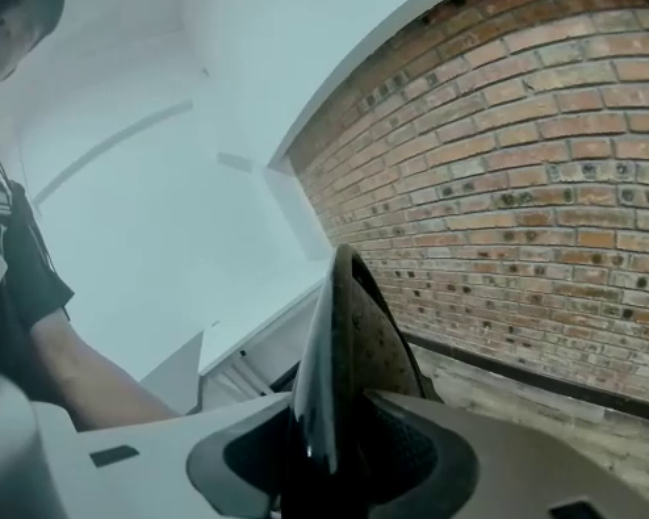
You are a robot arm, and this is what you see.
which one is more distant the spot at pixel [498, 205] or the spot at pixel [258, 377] The spot at pixel [258, 377]
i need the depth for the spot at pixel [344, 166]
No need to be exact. 91 cm
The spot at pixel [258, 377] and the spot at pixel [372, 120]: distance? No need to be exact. 154 cm
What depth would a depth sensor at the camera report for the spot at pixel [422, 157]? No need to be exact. 61 cm
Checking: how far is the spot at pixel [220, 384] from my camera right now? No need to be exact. 63 cm
